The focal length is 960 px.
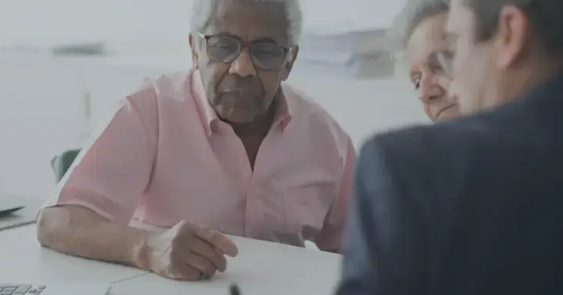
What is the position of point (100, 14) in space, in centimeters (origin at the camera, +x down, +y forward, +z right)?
(-57, 409, -78)

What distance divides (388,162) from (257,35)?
1.30 meters

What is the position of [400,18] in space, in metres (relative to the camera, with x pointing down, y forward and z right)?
(-0.27, 2.05, 0.25)

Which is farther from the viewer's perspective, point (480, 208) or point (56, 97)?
point (56, 97)

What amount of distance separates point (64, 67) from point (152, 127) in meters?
1.65

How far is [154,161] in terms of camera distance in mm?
2149

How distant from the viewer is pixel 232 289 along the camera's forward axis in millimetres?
1306

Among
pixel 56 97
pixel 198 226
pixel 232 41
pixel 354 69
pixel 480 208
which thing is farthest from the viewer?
pixel 56 97

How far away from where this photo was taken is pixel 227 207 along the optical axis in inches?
85.5

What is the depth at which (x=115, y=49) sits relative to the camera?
4040 millimetres

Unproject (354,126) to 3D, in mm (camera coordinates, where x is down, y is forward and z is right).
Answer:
(-62, 2958, 223)

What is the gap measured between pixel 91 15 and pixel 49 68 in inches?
19.4

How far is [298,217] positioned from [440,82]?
484 mm

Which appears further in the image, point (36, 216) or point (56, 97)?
point (56, 97)

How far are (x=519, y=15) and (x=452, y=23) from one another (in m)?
0.12

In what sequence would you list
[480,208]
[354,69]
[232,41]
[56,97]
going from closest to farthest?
[480,208], [232,41], [354,69], [56,97]

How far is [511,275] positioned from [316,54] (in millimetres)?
2291

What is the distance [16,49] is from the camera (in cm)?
383

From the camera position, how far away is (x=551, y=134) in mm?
863

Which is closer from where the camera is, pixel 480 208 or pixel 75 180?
pixel 480 208

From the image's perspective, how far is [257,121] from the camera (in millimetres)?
2245

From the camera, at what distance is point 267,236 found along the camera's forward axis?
2.21 m

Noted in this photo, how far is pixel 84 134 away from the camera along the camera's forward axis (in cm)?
367
